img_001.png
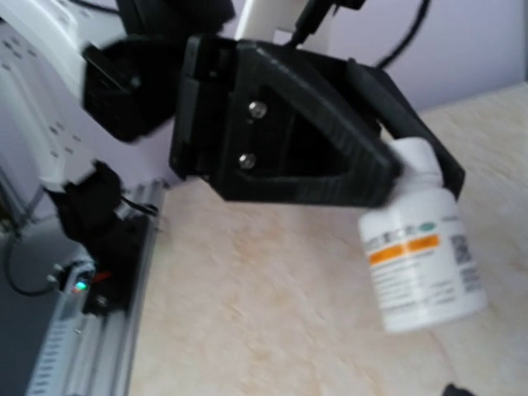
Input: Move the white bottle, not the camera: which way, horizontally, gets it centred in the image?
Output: Left
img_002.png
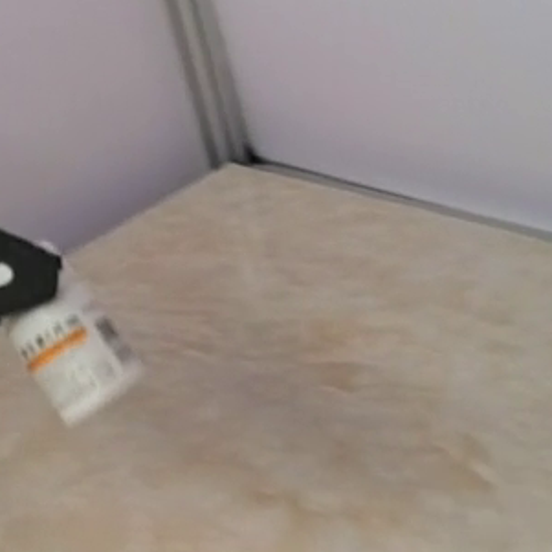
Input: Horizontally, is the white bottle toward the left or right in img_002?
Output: Left
